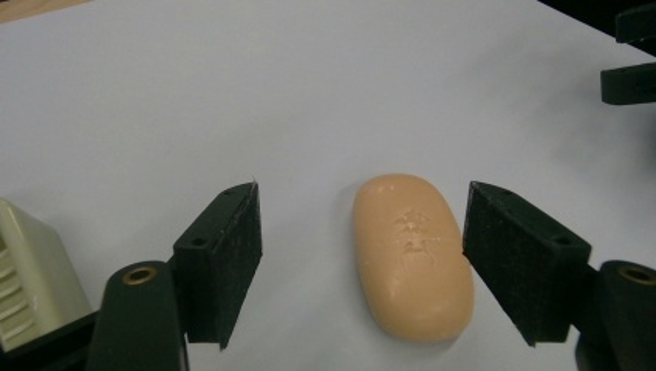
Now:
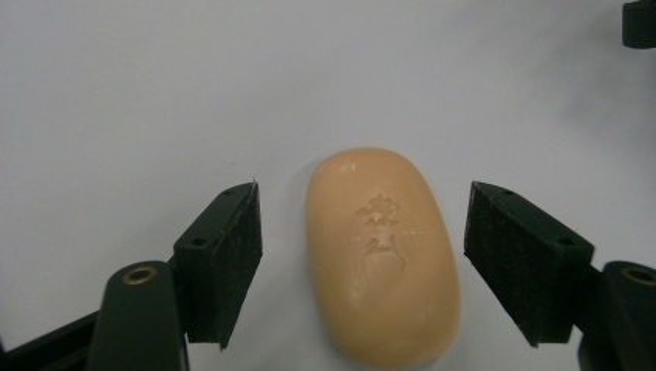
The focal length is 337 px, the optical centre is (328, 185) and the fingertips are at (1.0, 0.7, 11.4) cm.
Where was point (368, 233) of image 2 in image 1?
[405, 238]
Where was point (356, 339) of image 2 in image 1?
[396, 316]
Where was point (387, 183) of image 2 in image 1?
[418, 200]
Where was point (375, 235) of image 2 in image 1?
[410, 239]
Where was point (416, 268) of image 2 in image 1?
[442, 265]
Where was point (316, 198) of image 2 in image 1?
[362, 210]
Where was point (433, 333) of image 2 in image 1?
[455, 314]
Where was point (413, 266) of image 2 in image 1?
[440, 263]
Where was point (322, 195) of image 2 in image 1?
[367, 208]
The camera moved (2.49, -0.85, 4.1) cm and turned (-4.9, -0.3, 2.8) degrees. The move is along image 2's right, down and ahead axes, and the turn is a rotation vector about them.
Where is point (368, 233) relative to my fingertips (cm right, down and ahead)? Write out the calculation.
Match in image 1: (405, 238)
Lens distortion: small
Corrected for the turn = (405, 238) rotated by (4.9, 0.3, -2.8) degrees = (408, 205)
Shift in x = 408 - 368 = 40 px
Pixels from centre = 408 - 328 = 80 px
Depth = (focal length · move right - pixels from centre · move ahead) / shift = (337 · 2.49 - 80 · 4.1) / 40 = (839.13 - 328) / 40 = 511.13 / 40 = 12.8 cm
Right of the camera = (x - centre x) · depth / focal length = (368 - 328) · 12.8 / 337 = 1.5 cm
Down from the camera = (y - centre y) · depth / focal length = (233 - 185) · 12.8 / 337 = 1.8 cm
From the fingertips = (right, down, depth) - fingertips = (1.5, 1.8, 12.8) - (1.0, 0.7, 11.4) = (0.5, 1.1, 1.4) cm
Would the fingertips close on that exact spot? maybe
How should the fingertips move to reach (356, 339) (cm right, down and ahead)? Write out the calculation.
Match in image 1: (396, 316)
Lens distortion: small
Corrected for the turn = (396, 316) rotated by (4.9, 0.3, -2.8) degrees = (401, 281)
Shift in y = 281 - 339 = -58 px
Pixels from centre = 281 - 185 = 96 px
Depth = (focal length · move down - pixels from centre · move ahead) / shift = (337 · (-0.85) - 96 · 4.1) / (-58) = (-286.45 - 393.6) / (-58) = -680.05 / (-58) = 11.7 cm
Right of the camera = (x - centre x) · depth / focal length = (356 - 328) · 11.7 / 337 = 1.0 cm
Down from the camera = (y - centre y) · depth / focal length = (339 - 185) · 11.7 / 337 = 5.3 cm
From the fingertips = (right, down, depth) - fingertips = (1.0, 5.3, 11.7) - (1.0, 0.7, 11.4) = (0.0, 4.6, 0.3) cm
Would the fingertips close on that exact spot? no
